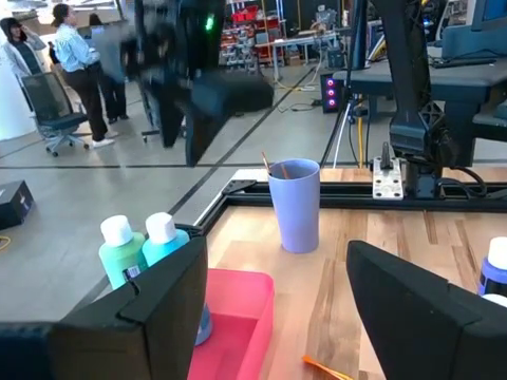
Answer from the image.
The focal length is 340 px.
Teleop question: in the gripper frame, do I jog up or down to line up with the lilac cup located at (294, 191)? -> Down.
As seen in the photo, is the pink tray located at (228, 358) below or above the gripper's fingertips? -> Below.
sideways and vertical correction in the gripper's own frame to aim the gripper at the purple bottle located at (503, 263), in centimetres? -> 24 cm to the right / 12 cm down.
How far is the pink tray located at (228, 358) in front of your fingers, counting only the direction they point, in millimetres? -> Approx. 198 mm.
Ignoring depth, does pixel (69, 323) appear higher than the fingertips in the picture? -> No.
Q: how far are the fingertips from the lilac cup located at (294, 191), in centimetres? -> Approx. 37 cm.
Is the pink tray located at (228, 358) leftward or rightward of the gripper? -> Left.
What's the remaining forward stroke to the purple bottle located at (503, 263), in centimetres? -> Approx. 19 cm.
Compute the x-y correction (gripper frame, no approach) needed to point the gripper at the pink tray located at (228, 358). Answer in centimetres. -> 3 cm to the left / 25 cm down.
